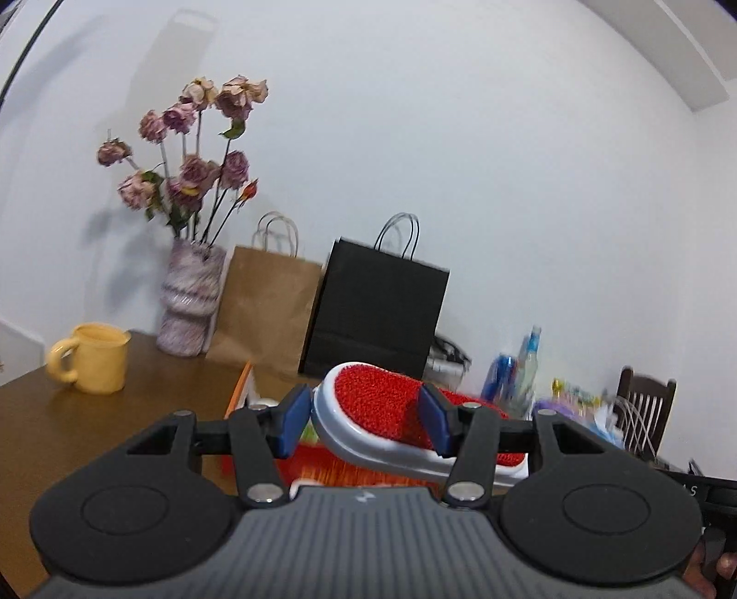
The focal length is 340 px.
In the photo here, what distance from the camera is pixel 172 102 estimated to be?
681 mm

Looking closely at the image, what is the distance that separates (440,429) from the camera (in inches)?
4.26

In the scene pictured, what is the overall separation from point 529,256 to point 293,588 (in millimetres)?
998

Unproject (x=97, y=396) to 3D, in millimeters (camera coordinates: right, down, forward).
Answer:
(-380, 125, 363)

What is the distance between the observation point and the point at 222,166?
56.1 centimetres

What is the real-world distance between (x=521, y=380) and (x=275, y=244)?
0.735m

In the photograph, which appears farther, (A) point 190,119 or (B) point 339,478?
(A) point 190,119

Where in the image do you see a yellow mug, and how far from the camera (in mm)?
(92, 356), 357 mm

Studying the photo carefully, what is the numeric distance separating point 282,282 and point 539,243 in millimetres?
715

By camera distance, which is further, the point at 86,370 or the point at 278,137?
the point at 278,137

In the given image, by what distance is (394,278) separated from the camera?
2.364ft

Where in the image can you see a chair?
(646, 405)

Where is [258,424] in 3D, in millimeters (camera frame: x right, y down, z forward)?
(-31, 34, 92)

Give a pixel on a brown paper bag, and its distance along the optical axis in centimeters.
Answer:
(267, 309), 72.0 centimeters

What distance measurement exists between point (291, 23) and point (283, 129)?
37.1 centimetres

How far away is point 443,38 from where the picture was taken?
790mm

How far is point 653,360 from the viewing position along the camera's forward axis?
106.3 centimetres

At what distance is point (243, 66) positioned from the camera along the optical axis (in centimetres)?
70.5

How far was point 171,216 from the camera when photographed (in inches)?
24.03

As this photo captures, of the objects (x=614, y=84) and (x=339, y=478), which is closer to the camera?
(x=339, y=478)
